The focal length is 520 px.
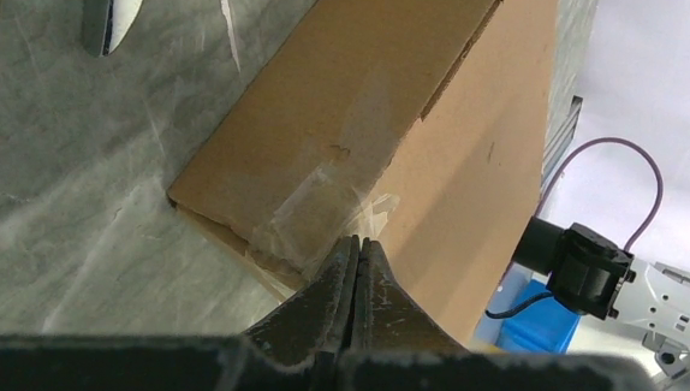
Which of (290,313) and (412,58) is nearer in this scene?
(290,313)

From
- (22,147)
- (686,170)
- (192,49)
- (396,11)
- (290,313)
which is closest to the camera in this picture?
(290,313)

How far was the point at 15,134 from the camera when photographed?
0.128 metres

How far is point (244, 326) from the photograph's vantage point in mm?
242

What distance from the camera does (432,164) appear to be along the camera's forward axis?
0.183 m

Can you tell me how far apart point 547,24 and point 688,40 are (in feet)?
1.845

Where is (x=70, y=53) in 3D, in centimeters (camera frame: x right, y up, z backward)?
(-6.7, 3.5, -13.1)

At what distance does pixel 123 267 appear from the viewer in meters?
0.171

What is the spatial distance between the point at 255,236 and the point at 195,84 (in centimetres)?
5.2

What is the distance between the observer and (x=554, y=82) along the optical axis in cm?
58.9

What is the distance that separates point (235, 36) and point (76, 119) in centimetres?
5.7

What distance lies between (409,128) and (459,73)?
3.1cm

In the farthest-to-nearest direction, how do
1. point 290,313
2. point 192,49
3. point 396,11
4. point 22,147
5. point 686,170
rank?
point 686,170 > point 396,11 > point 192,49 > point 22,147 > point 290,313

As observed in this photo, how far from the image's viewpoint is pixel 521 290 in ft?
3.269

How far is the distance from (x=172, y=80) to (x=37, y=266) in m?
0.063

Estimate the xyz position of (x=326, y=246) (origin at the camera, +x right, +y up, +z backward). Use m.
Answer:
(-0.005, -0.014, -0.146)

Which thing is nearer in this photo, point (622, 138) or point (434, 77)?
point (434, 77)

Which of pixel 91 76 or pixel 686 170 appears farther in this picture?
pixel 686 170

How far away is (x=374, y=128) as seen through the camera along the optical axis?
0.529 feet

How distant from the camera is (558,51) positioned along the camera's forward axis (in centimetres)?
54.8

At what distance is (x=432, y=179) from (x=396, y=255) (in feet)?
0.100

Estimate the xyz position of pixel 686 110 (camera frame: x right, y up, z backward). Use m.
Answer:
(0.488, 0.122, -0.698)

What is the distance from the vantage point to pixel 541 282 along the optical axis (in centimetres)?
102.0
